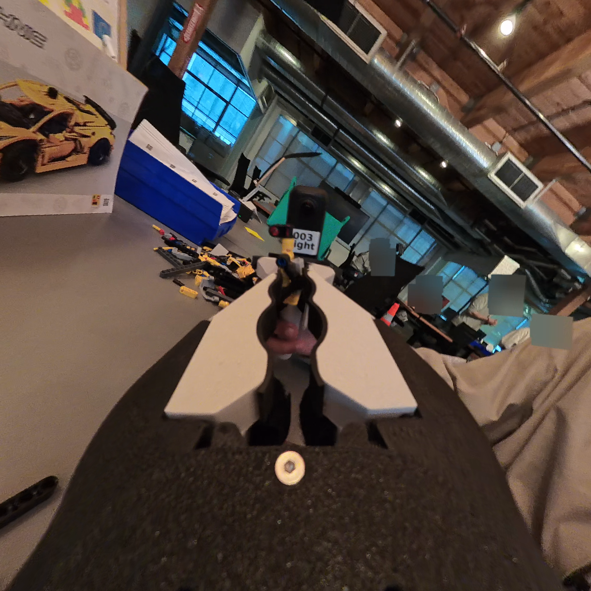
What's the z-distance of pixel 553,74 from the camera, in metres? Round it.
Looks like 2.22 m.
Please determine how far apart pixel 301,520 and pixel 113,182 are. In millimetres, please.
Roughly 493 mm in a straight line.
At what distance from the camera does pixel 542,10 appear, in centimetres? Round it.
The depth is 219 cm.
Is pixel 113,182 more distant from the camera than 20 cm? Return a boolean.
true
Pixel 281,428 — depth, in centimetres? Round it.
That's 25 cm.
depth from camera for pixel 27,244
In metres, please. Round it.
I'd estimate 0.24 m.
